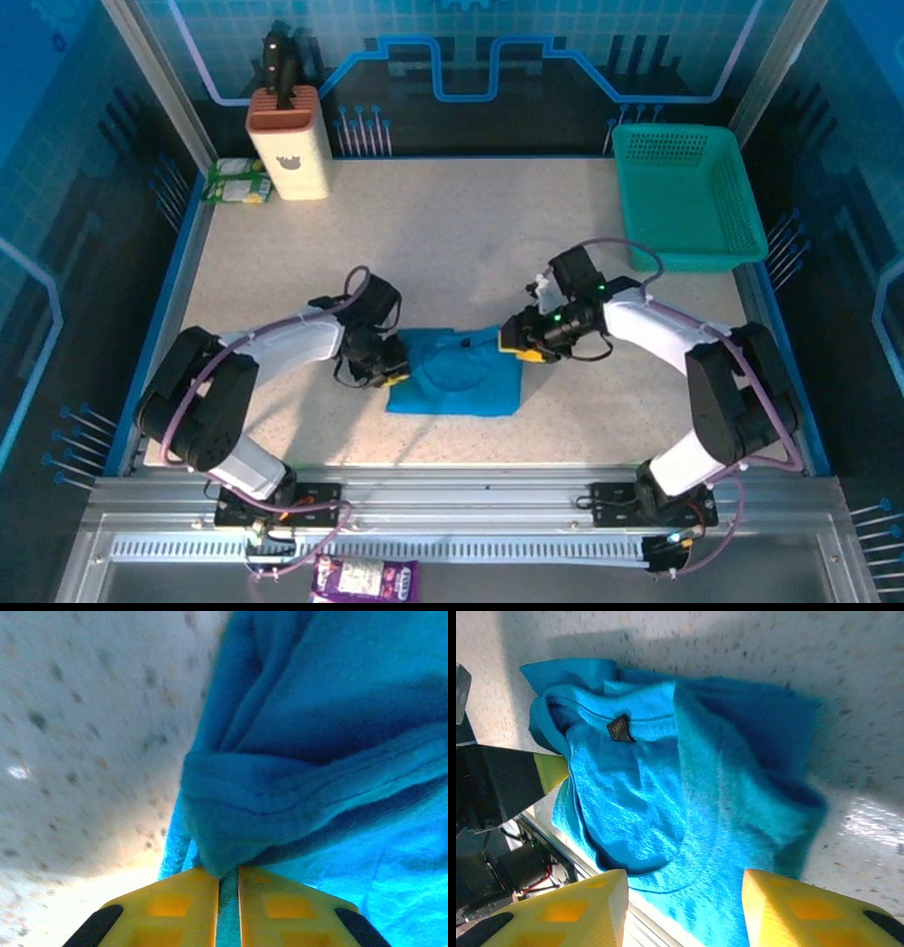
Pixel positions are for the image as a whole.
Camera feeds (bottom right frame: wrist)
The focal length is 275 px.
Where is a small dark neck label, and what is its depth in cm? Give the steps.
Position in the image: (622, 728)
Edge pixels: (617, 717), (622, 741)
Size in pixels = √((622 - 617)² + (741 - 717)²) = 25 px
Actual size ≈ 1.3 cm
Depth = focal length × actual size / size in pixels = 275 × 1.3 / 25 = 14.3 cm
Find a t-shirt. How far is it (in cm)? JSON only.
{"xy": [666, 793], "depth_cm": 14.2}
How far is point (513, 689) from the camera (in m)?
0.32
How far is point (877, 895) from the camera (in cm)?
11.6
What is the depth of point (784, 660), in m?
0.11
